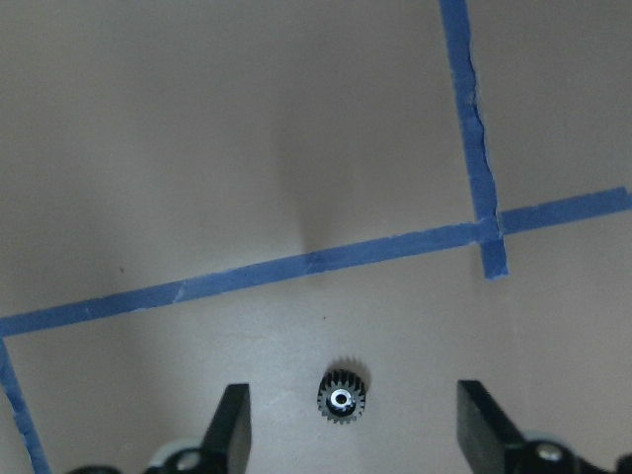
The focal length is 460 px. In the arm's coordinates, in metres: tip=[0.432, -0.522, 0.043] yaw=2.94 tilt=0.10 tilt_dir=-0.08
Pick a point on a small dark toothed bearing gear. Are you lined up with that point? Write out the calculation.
Small dark toothed bearing gear: pixel (341, 390)
Going straight down, the gripper lands at: (355, 349)
Offset right in the image ≈ -0.006 m
Offset up in the image ≈ -0.019 m
Image right, in the arm's axes = (cos(yaw), sin(yaw)) = (cos(2.94), sin(2.94)) = (-0.980, 0.200)
Image up, in the arm's axes = (-sin(yaw), cos(yaw)) = (-0.200, -0.980)
Move = offset right · image right + offset up · image up = -0.006 · (-0.980, 0.200) + (-0.019) · (-0.200, -0.980) = (0.010, 0.017) m
New position = tip + move = (0.432, -0.522) + (0.010, 0.017) = (0.442, -0.505) m
Distance to move = √(0.010² + 0.017²) = 0.01972 m
Lined up (within 0.02 m)? 0.01972 < 0.02, so yes
